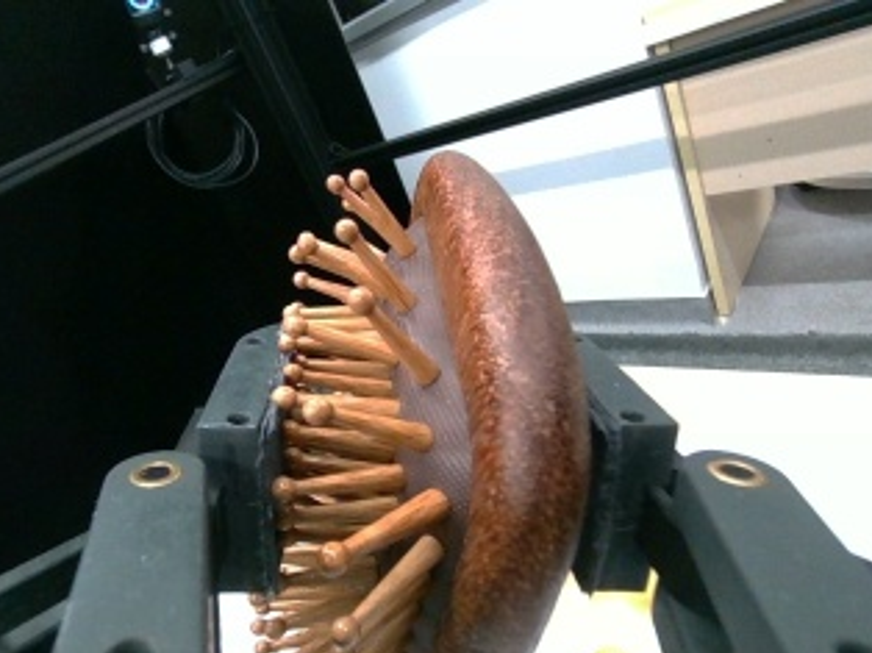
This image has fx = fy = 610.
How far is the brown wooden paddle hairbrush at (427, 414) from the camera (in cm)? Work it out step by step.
Real size ≈ 4.2 cm
Endpoints: (273, 399), (588, 430)
Size in pixels = √((588 - 273)² + (430 - 399)²) = 317 px
Depth = focal length · real size / size in pixels = 610 · 4.2 / 317 = 8.1 cm
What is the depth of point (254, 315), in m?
1.589
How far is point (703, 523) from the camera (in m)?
0.067
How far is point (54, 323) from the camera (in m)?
1.259
